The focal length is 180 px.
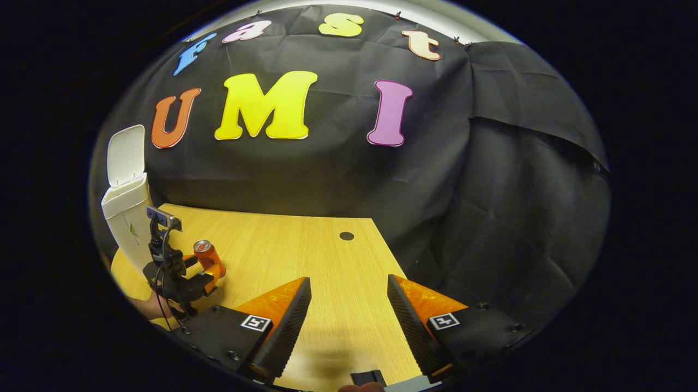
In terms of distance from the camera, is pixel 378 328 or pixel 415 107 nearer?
pixel 378 328

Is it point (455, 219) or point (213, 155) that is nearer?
point (213, 155)

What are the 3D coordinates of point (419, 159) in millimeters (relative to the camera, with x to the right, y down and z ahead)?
(299, -206, 688)

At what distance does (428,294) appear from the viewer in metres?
0.103

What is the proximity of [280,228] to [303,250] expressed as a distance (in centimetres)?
16.4

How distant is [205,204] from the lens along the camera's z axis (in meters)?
0.595

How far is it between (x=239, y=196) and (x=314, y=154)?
0.378 m

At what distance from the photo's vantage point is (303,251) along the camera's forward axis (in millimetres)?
530

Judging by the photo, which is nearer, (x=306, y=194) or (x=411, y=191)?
(x=306, y=194)

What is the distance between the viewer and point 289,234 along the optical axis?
60.6cm

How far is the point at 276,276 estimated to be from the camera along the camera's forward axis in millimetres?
407

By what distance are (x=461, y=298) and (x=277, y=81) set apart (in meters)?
1.388

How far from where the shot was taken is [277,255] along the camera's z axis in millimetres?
490

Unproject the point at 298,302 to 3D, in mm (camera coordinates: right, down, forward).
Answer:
(-37, 83, 102)

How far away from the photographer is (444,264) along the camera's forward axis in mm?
782

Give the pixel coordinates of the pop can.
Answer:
[206, 255]

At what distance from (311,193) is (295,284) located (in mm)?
578

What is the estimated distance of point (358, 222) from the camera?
763 millimetres
